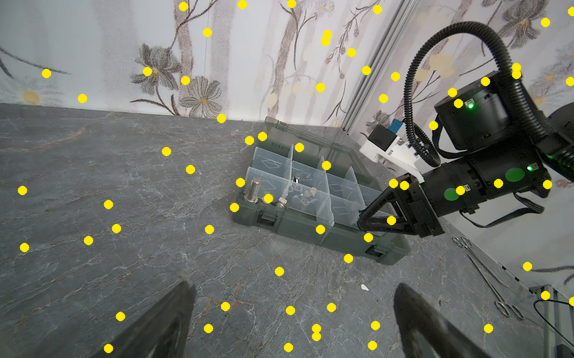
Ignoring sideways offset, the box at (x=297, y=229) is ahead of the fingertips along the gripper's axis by 6.8 in.
